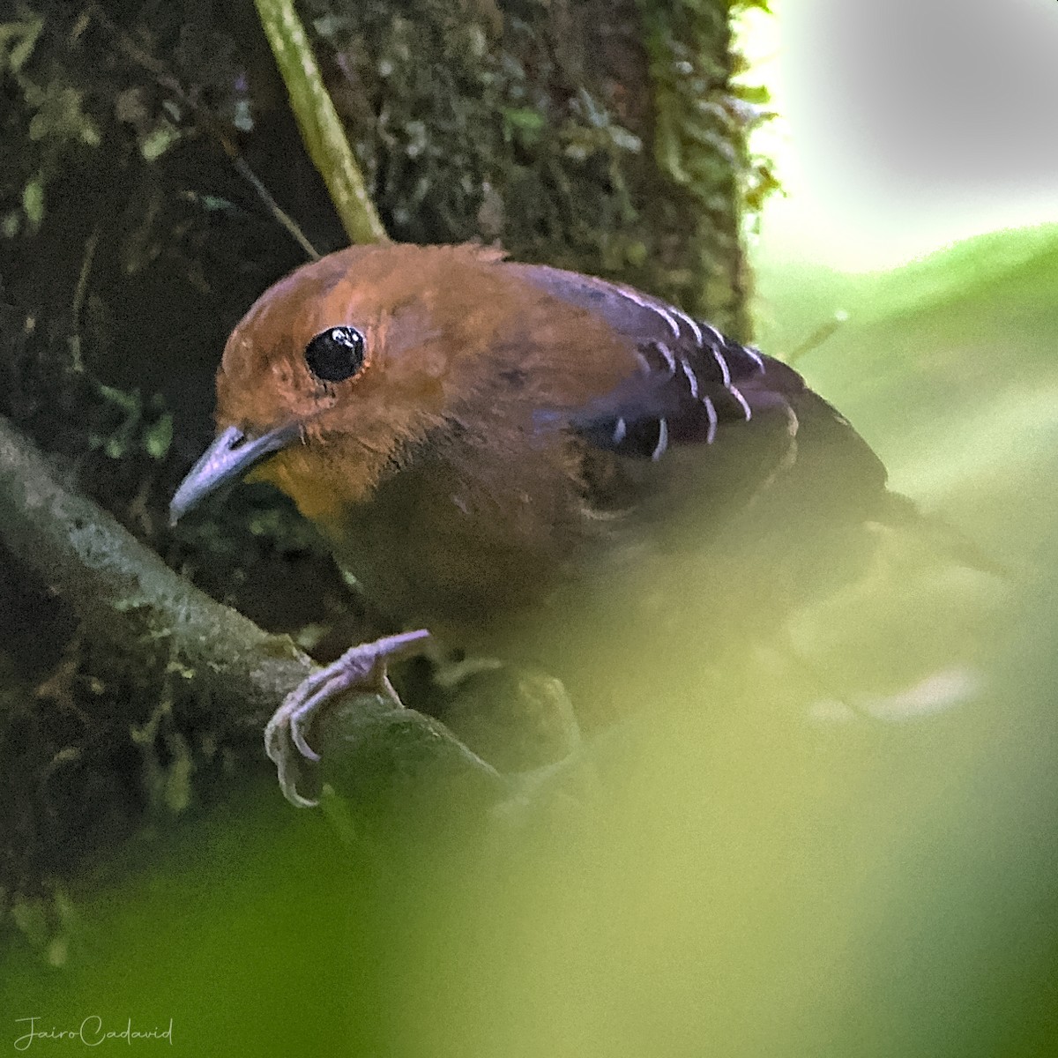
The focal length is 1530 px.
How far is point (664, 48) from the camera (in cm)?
22.0
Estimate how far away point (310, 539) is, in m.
0.21
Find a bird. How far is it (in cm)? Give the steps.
Position in the image: (525, 455)
Endpoints: (218, 423), (900, 502)
Apparent span = √((900 − 218)² + (502 − 423)²) = 687 px
Real span ≈ 9.2 cm
Distance = focal length × real span ÷ apparent span = 1530 × 9.2 ÷ 687 = 20.5 cm
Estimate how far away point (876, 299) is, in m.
0.21
